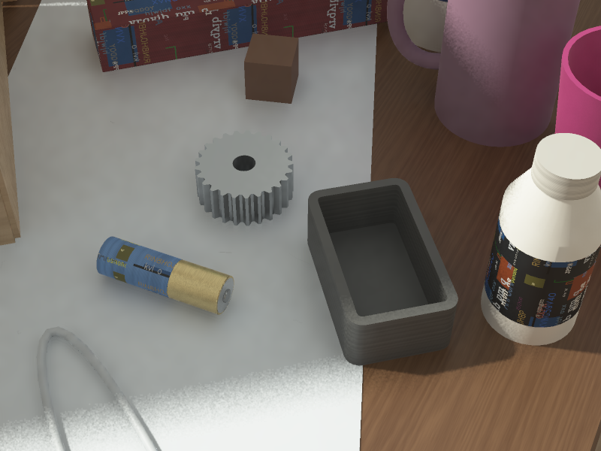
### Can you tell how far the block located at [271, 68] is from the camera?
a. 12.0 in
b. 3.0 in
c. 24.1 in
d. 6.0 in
c. 24.1 in

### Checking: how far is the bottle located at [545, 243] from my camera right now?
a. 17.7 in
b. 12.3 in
a. 17.7 in

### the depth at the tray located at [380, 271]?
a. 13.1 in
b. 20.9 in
b. 20.9 in

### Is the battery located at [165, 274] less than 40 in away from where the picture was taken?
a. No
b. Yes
b. Yes

